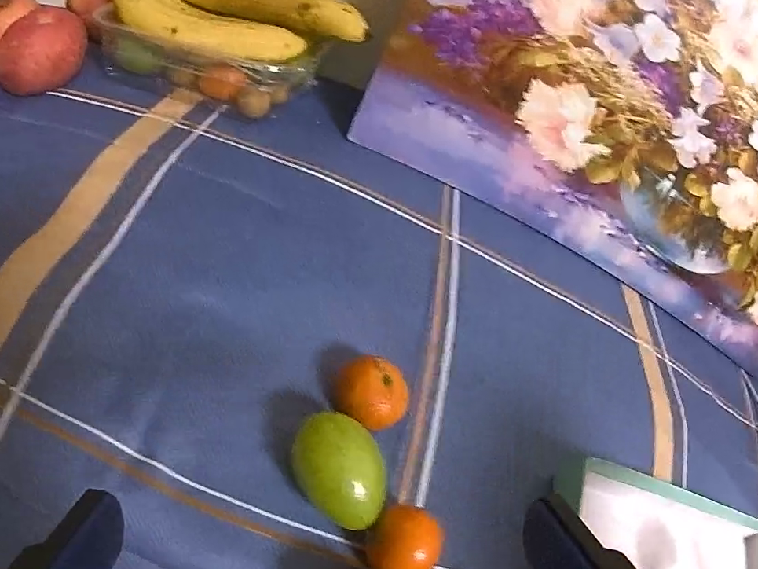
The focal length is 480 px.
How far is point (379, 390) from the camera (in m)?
0.224
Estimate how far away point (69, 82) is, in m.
0.310
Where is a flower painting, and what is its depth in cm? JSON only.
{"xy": [614, 59], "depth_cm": 26.7}
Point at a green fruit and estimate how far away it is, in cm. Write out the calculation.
Position in the image: (339, 467)
Opposite edges: (301, 427), (382, 508)
Apparent span = sqrt((382 - 301)^2 + (508 - 427)^2) = 115 px
Physical span: about 4.9 cm
Distance = focal length * physical span / apparent span = 480 * 4.9 / 115 = 20.5 cm
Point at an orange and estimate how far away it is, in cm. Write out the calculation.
Position in the image: (370, 389)
Opposite edges: (341, 371), (405, 411)
Apparent span = sqrt((405 - 341)^2 + (411 - 371)^2) = 75 px
Physical span: about 3.7 cm
Distance = focal length * physical span / apparent span = 480 * 3.7 / 75 = 23.7 cm
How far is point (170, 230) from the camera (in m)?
0.262
